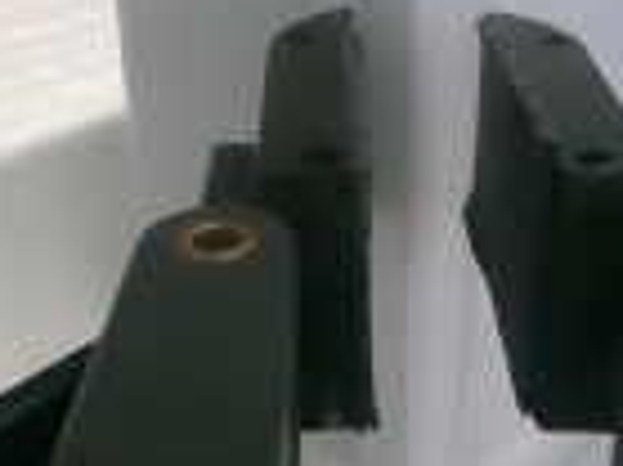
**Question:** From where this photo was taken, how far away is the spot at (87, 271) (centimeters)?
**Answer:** Around 39.1 cm.

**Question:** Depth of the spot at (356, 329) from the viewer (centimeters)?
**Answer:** Around 8.6 cm.

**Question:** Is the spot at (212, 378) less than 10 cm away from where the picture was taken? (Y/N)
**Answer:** Y.

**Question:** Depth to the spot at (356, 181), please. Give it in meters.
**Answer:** Around 0.082 m.

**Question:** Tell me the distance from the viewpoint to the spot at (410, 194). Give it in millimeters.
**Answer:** Around 130 mm.

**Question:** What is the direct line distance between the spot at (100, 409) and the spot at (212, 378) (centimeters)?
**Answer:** Around 0.7 cm.

